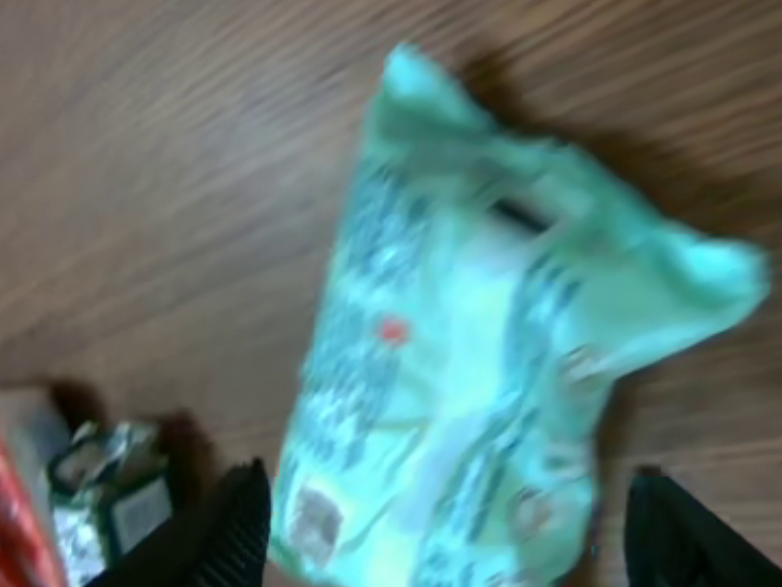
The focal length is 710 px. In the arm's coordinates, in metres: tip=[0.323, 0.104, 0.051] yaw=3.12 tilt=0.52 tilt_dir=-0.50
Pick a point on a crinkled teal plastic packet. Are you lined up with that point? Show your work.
Crinkled teal plastic packet: at (518, 282)
Spot straight below the gripper: (526, 411)
Offset right in the picture ≈ -0.001 m
Offset up in the picture ≈ 0.023 m
Picture right, in the arm's axes = (cos(yaw), sin(yaw)) = (cos(3.12), sin(3.12)) = (-1.000, 0.022)
Picture up, in the arm's axes = (-sin(yaw), cos(yaw)) = (-0.022, -1.000)
Move = offset right · picture right + offset up · picture up = -0.001 · (-1.000, 0.022) + 0.023 · (-0.022, -1.000) = (0.000, -0.023) m
Target = tip + move = (0.323, 0.104) + (0.000, -0.023) = (0.323, 0.081) m
Length of the move = √(0.000² + (-0.023)²) = 0.023 m
Lined up (within 0.02 m)? 0.023 ≥ 0.02, so no
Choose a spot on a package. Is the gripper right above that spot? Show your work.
Package: at (109, 477)
Spot straight below the gripper: (526, 411)
Offset right in the picture ≈ -0.131 m
Offset up in the picture ≈ -0.055 m
Picture right, in the arm's axes = (cos(yaw), sin(yaw)) = (cos(3.12), sin(3.12)) = (-1.000, 0.022)
Picture up, in the arm's axes = (-sin(yaw), cos(yaw)) = (-0.022, -1.000)
Move = offset right · picture right + offset up · picture up = -0.131 · (-1.000, 0.022) + (-0.055) · (-0.022, -1.000) = (0.132, 0.052) m
Target = tip + move = (0.323, 0.104) + (0.132, 0.052) = (0.455, 0.156) m
Length of the move = √(0.132² + 0.052²) = 0.142 m
Lined up (within 0.02 m)? 0.142 ≥ 0.02, so no
